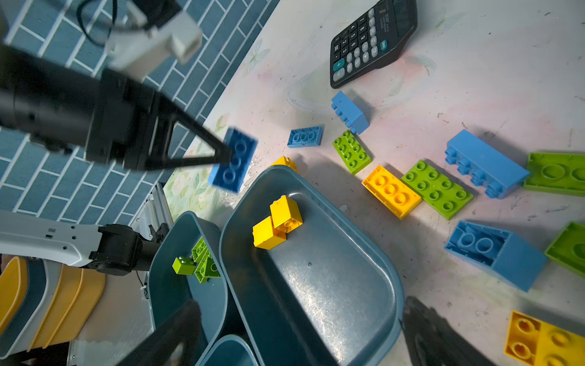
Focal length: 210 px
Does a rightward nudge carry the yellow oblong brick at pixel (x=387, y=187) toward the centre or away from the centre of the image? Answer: away from the centre
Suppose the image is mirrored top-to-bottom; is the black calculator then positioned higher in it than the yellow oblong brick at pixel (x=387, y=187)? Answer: no
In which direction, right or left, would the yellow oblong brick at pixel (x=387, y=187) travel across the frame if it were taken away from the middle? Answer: right
